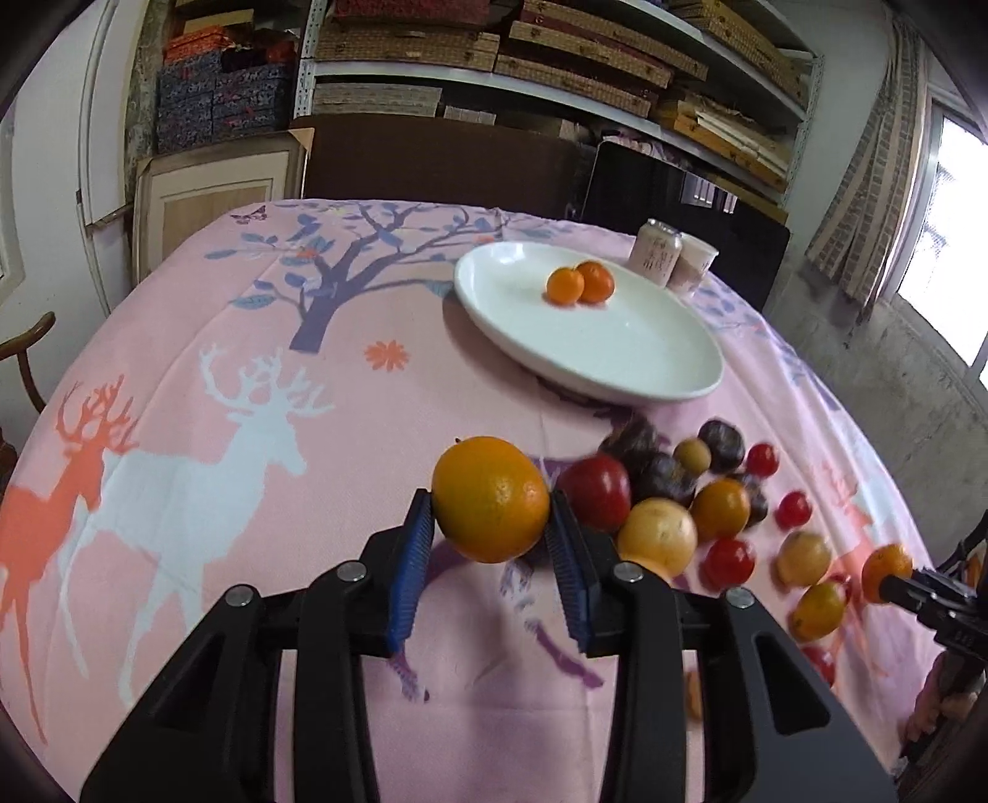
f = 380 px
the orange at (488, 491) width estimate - 0.034 metres.
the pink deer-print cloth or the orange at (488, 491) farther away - The pink deer-print cloth.
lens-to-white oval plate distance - 0.335 metres.
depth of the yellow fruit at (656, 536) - 0.160 metres.
